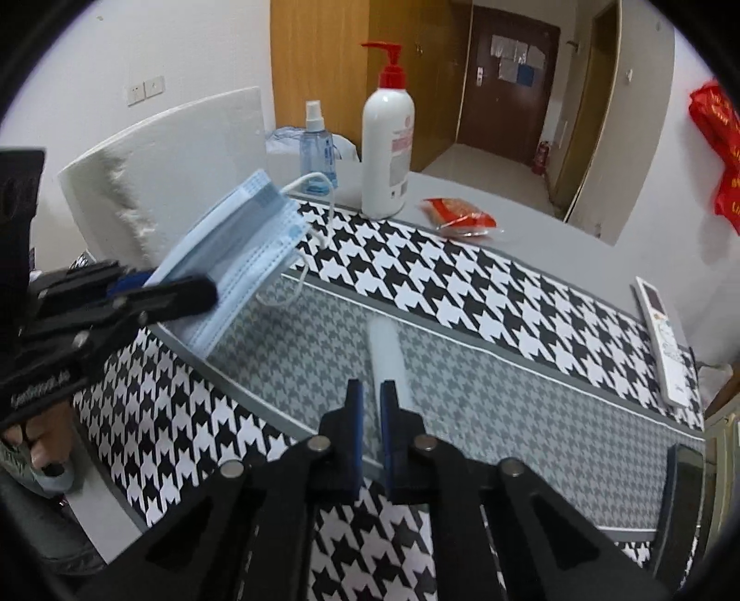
What's the distance to pixel x=563, y=203 from the camera position? (Unit: inches) Just the number.
Answer: 80.5
Give a pixel on the houndstooth cloth, and its distance along the optical axis in inches.
Answer: x=509, y=296, 9.3 inches
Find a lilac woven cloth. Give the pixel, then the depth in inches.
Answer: lilac woven cloth not visible
Let me know whether pixel x=201, y=253 is farther from the camera than 8 inches.
Answer: no
Report the depth value at the pump bottle near x=386, y=139. (Unit: inches) Just the number.
Answer: 9.2
